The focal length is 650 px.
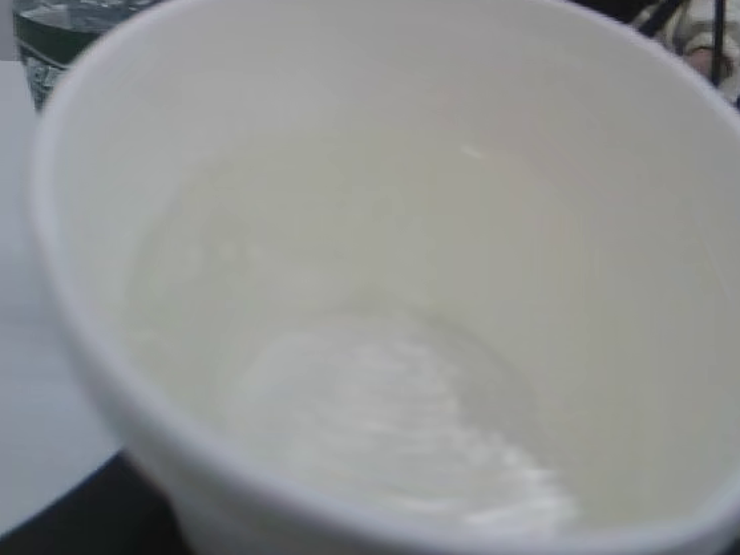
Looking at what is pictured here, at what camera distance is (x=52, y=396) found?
12.11 inches

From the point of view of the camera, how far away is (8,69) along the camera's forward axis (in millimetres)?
607

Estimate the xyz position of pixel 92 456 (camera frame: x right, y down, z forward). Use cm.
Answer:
(-12.0, 7.7, 28.4)

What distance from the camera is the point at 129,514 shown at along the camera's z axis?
7.7 centimetres

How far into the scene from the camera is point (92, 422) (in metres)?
0.298

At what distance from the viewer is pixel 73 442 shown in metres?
0.289

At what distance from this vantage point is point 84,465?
28.0cm

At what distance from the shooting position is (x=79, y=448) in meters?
0.287

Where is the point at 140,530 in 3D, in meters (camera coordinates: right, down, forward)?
(-0.026, 0.028, 0.073)

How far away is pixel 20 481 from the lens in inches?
10.69

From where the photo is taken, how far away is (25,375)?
0.317 m
